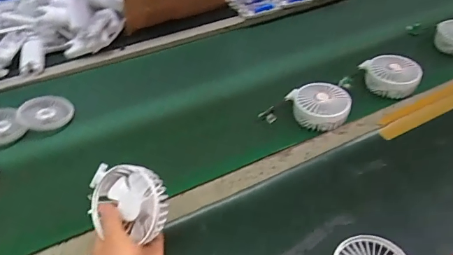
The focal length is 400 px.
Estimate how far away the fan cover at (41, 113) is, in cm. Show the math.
Edge pixels: (16, 117), (74, 108)
True size: about 10.4 cm
Apparent size = sqrt((74 - 16)^2 + (117 - 108)^2) = 59 px
Distance from the camera = focal length * true size / apparent size = 400 * 10.4 / 59 = 70.5 cm
